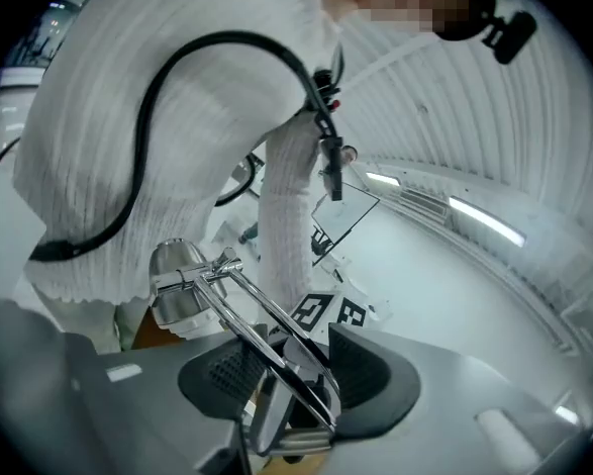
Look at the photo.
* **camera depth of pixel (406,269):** 2.56 m
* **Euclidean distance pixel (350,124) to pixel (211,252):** 3.46 m
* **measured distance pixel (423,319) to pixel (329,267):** 2.31 m
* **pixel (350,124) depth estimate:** 2.71 m
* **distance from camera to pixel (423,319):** 1.85 m
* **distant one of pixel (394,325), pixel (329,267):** pixel (329,267)
